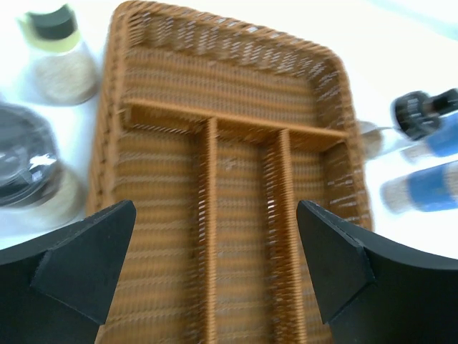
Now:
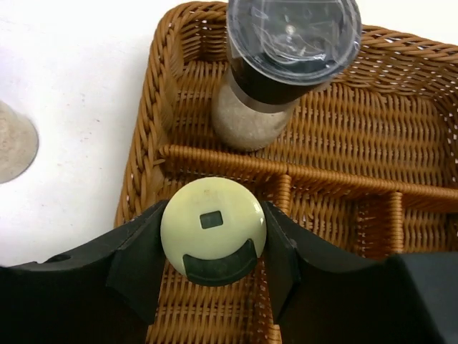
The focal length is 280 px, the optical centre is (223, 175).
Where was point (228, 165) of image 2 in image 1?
[172, 114]
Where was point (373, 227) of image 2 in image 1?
[272, 160]
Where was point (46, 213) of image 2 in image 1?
hidden
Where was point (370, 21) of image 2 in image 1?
[264, 24]
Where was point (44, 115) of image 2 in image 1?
[8, 84]
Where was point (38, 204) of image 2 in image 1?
hidden
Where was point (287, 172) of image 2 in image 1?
[212, 118]
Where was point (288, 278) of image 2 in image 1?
on the gripper
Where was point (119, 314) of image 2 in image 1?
on the gripper
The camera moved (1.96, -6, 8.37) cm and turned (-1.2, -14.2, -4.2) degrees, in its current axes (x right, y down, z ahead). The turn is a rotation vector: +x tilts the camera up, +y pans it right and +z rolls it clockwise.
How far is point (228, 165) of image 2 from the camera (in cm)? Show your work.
Match in image 1: (172, 114)
Lens distortion: small
Corrected for the turn = (172, 114) rotated by (1.2, 14.2, 4.2) degrees = (247, 108)
Parallax in y = 108 - 165 = -57 px
Pixels from centre = 108 - 175 = -67 px
Depth = (focal length * move down - pixels from centre * move ahead) / parallax = (280 * (-6) - (-67) * 8.37) / (-57) = (-1680 - (-560.79)) / (-57) = -1119.21 / (-57) = 19.6 cm
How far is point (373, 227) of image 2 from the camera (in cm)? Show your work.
Match in image 1: (272, 160)
Lens distortion: small
Corrected for the turn = (272, 160) rotated by (1.2, 14.2, 4.2) degrees = (350, 159)
Parallax in y = 159 - 227 = -68 px
Pixels from centre = 159 - 175 = -16 px
Depth = (focal length * move down - pixels from centre * move ahead) / parallax = (280 * (-6) - (-16) * 8.37) / (-68) = (-1680 - (-133.92)) / (-68) = -1546.08 / (-68) = 22.7 cm
